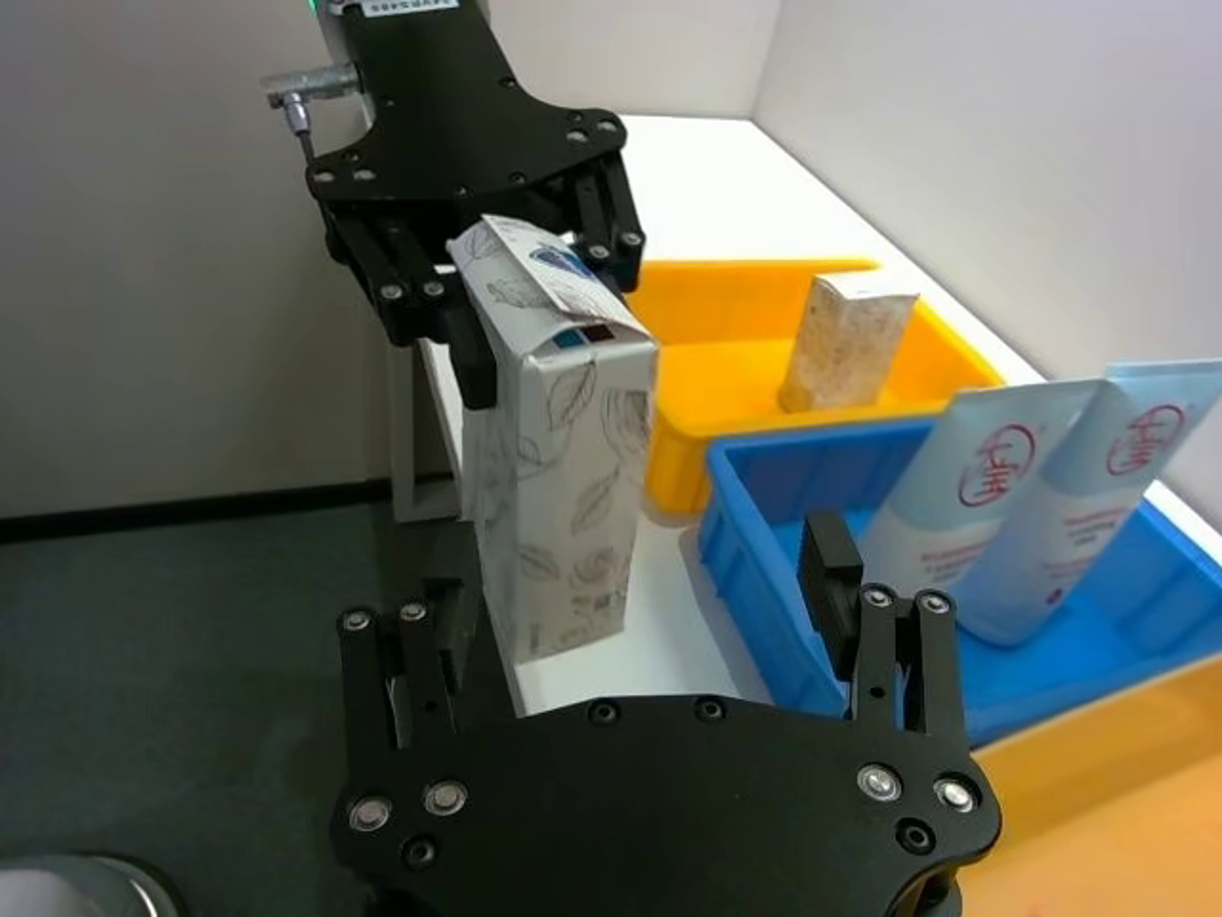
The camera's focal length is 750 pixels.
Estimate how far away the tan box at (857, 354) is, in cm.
47.2
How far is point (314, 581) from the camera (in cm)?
118.2
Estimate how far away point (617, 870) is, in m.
0.099
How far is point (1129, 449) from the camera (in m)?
0.309
